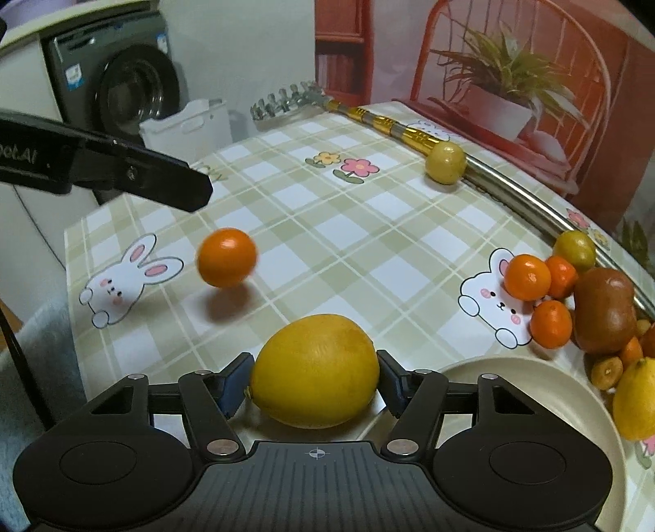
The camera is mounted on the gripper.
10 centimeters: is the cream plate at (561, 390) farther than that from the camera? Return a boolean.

True

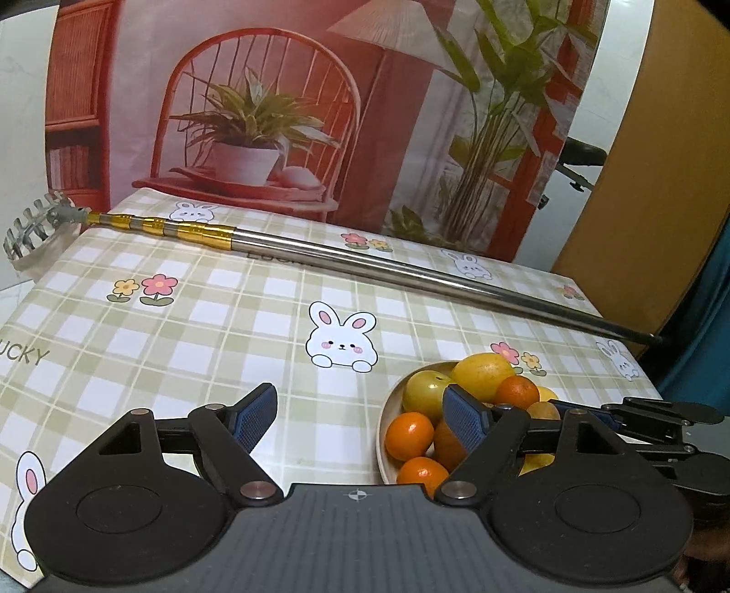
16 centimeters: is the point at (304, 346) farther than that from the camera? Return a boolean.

True

